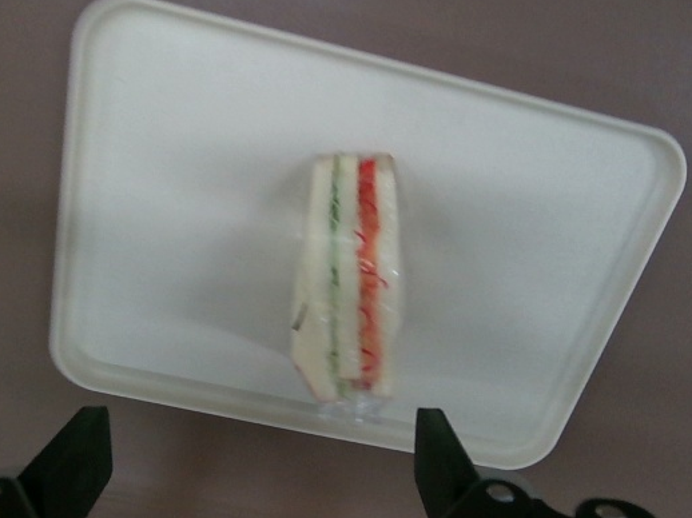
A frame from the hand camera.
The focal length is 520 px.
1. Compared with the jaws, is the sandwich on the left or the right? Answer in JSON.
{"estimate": "right"}
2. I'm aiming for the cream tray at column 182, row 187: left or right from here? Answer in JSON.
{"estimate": "left"}
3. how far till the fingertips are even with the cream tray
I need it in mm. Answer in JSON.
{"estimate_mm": 182}
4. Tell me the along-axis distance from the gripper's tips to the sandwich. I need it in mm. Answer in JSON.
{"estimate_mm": 120}
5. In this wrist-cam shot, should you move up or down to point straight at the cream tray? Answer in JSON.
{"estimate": "up"}
